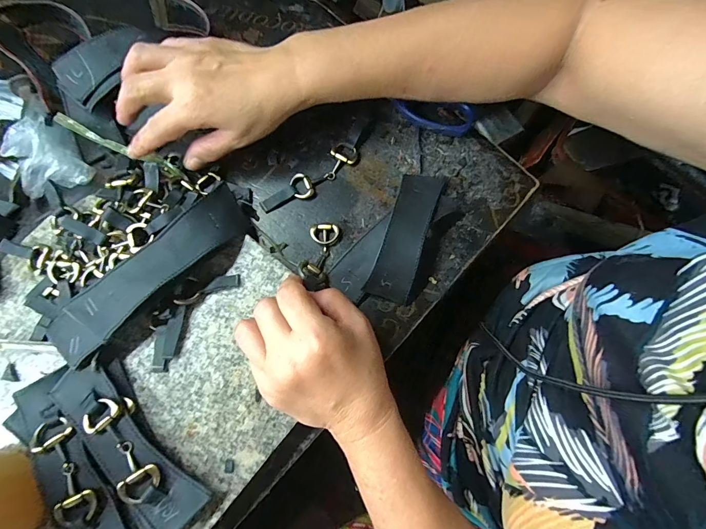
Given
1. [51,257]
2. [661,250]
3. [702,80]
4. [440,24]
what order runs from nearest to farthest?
[702,80] < [661,250] < [440,24] < [51,257]

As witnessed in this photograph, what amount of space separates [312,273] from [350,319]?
6.6 cm

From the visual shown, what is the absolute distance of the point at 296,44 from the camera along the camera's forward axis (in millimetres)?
264

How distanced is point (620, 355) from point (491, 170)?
18.9 centimetres

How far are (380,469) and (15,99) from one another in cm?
46.3

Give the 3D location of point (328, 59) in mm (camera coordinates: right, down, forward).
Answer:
(-19, -154, 260)

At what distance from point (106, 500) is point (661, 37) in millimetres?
462

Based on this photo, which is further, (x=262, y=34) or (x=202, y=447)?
(x=262, y=34)

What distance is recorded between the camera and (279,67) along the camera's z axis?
260 millimetres

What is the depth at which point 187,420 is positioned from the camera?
26.3cm

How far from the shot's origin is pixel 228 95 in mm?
258

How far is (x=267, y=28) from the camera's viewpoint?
1.185ft

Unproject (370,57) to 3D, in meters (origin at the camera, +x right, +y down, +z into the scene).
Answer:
(0.013, -0.154, 0.257)

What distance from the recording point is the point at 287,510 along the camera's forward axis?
489 millimetres

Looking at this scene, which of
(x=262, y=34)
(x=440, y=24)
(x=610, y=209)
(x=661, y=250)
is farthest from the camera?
(x=610, y=209)

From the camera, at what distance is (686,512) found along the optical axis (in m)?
0.16

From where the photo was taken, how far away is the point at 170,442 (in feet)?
0.85

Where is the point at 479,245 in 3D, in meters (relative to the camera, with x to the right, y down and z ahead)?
(0.115, -0.017, 0.314)

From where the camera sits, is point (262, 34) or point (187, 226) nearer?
point (187, 226)

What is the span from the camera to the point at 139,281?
257 millimetres

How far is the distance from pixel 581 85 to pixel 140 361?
1.266 ft

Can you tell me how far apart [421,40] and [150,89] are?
0.21 metres

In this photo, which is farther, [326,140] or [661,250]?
[326,140]
